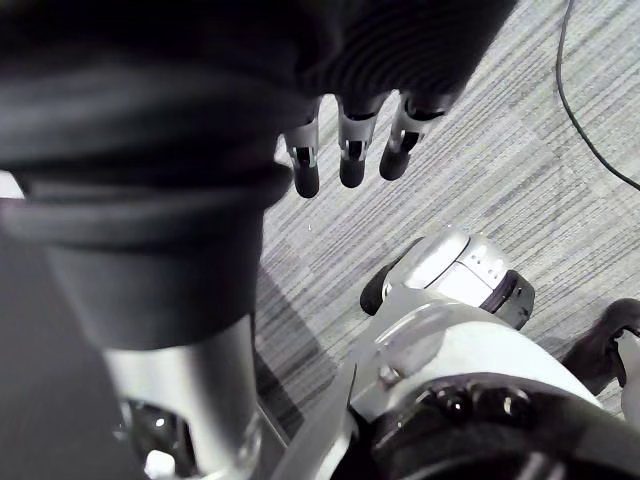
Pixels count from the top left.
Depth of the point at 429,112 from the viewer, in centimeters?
10.8

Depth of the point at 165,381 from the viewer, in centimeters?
6.7

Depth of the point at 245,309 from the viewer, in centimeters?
7.2

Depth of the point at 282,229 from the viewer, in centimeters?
69.9

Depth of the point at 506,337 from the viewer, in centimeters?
12.8

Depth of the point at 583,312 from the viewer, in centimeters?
49.1

